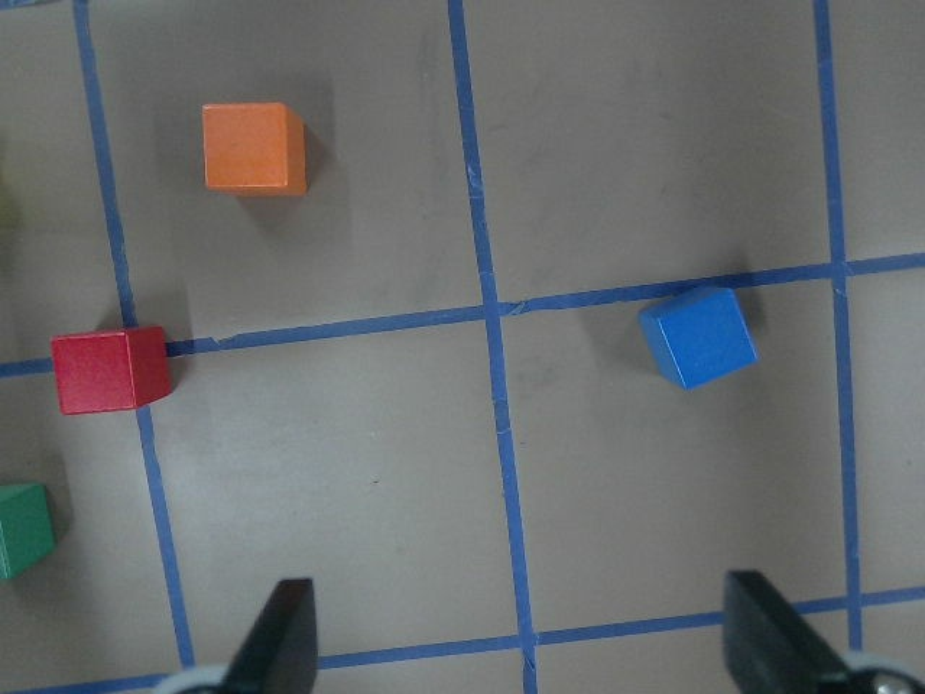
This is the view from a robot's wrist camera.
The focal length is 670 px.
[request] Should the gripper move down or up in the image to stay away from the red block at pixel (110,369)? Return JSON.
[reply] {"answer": "down"}
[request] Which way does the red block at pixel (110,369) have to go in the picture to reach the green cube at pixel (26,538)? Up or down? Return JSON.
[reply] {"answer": "down"}
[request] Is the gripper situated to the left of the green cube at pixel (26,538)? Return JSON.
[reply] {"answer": false}
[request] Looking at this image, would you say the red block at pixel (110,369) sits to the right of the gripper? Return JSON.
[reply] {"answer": false}
